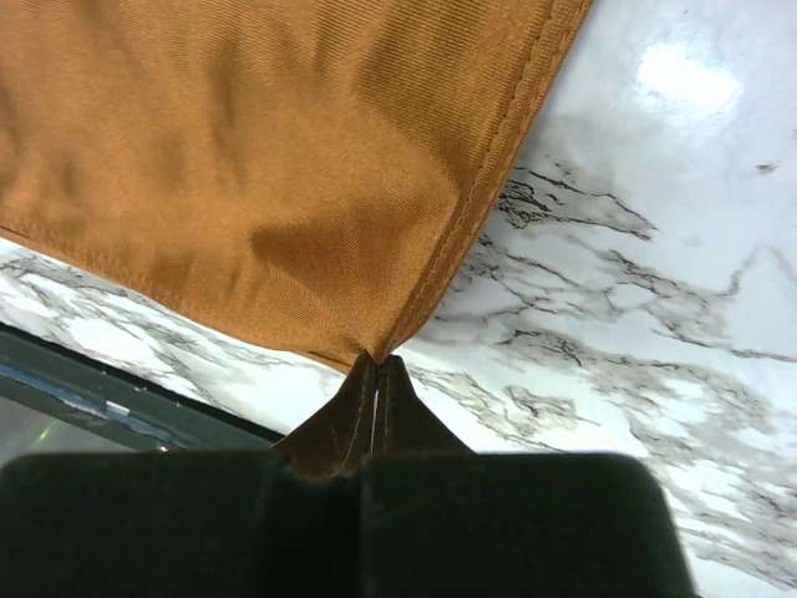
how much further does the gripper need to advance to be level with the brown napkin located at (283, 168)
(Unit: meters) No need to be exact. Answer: In the pointing direction, the distance still to close between the jaws and the brown napkin located at (283, 168) is 0.03 m.
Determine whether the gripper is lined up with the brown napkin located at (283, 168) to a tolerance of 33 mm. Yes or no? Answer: No
